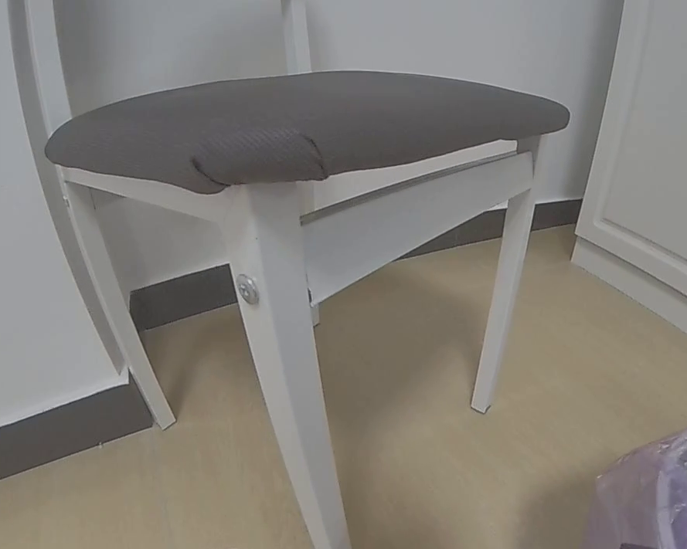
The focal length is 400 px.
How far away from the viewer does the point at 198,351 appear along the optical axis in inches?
29.02

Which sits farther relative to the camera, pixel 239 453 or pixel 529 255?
pixel 529 255

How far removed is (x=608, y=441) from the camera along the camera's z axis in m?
0.48

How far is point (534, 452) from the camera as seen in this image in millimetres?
481

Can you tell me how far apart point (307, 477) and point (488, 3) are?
1.01m

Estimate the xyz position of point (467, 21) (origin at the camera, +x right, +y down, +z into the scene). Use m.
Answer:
(0.249, -0.580, 0.817)

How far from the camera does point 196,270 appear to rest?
2.672 feet

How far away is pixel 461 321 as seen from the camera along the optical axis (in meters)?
0.78

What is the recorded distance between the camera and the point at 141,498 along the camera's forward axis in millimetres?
463

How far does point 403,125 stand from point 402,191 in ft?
0.21

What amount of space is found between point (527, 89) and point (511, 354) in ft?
2.37

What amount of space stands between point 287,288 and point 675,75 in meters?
0.93

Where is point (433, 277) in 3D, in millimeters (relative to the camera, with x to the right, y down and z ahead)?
(212, 4, 940)

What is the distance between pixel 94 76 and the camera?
0.60 metres

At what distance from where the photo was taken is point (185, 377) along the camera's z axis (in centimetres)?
67.4

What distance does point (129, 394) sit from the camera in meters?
0.54

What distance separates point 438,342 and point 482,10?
75.4cm

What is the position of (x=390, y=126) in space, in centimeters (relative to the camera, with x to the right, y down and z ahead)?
(1.8, -6.2, 16.4)

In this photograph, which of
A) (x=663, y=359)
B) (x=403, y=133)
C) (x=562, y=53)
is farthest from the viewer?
(x=562, y=53)

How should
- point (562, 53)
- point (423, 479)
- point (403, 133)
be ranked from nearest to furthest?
1. point (403, 133)
2. point (423, 479)
3. point (562, 53)

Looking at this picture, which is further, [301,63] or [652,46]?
[652,46]

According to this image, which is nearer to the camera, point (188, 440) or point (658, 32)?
point (188, 440)

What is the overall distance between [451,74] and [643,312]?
71.8cm
